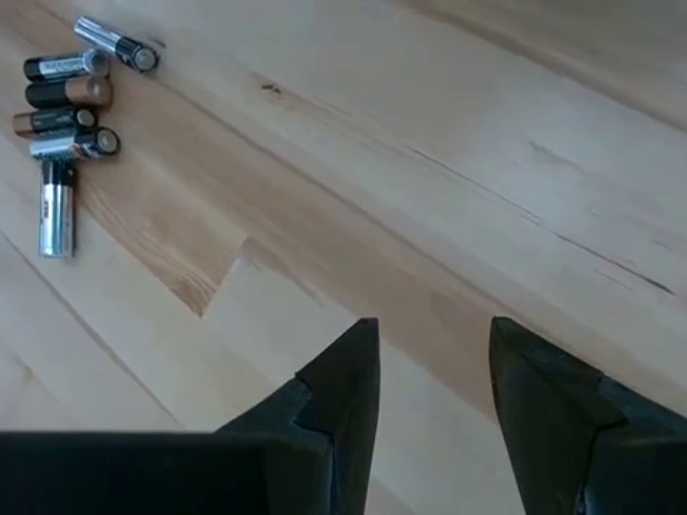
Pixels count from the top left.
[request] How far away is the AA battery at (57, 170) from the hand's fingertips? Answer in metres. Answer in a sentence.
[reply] The gap between the jaw tips and the AA battery at (57, 170) is about 0.23 m.
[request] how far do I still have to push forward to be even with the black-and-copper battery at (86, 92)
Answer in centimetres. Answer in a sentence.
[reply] Projected onto the approach axis, the distance from the fingertips to the black-and-copper battery at (86, 92) comes to 15 cm.
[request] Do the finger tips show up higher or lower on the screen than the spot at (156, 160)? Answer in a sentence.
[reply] The finger tips are lower in the 2D image.
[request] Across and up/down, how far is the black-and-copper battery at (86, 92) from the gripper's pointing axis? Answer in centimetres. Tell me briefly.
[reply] It's 16 cm to the left and 6 cm up.
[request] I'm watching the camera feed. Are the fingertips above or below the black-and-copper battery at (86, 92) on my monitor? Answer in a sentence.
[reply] The fingertips appear below the black-and-copper battery at (86, 92) in the shot.
